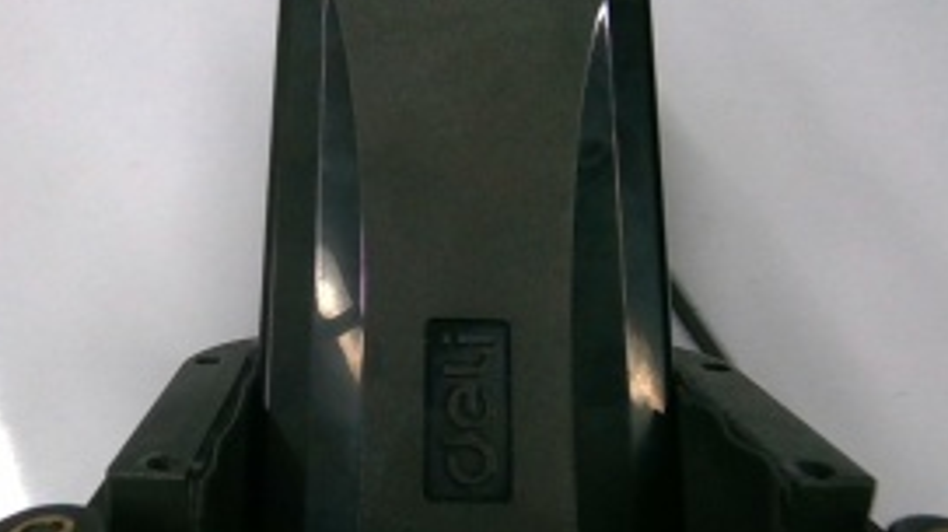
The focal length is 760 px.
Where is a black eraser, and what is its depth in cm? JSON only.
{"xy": [470, 355], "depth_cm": 7.8}
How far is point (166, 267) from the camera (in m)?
0.12
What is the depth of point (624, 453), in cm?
7.6
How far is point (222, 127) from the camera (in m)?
0.13
